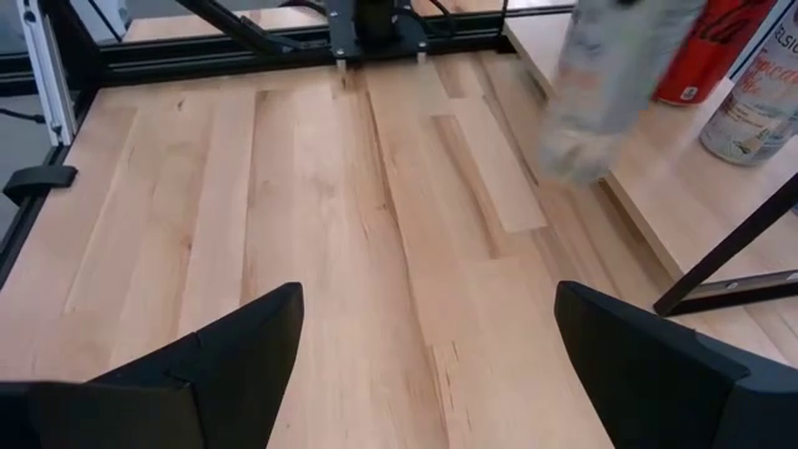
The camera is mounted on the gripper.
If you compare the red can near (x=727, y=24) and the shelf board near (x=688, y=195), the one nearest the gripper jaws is the shelf board.
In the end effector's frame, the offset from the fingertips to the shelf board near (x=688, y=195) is 23.3 cm to the right, 3.7 cm down and 22.4 cm forward.
